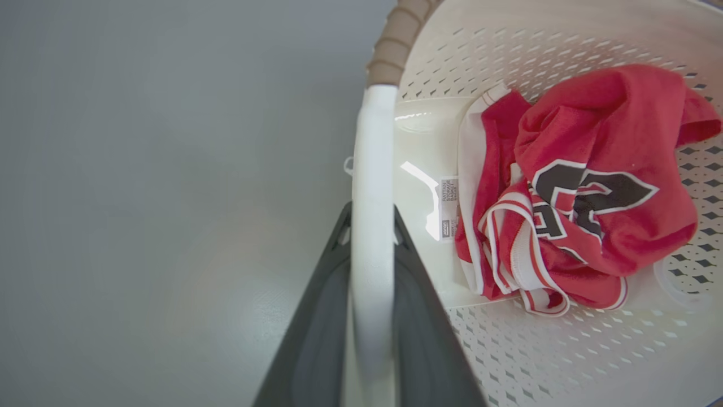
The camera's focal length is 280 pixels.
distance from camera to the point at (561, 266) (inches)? 7.1 in
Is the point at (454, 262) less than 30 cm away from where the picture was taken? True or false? true
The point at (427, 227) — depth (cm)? 22.7 cm
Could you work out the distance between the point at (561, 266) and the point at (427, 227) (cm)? 9.4 cm
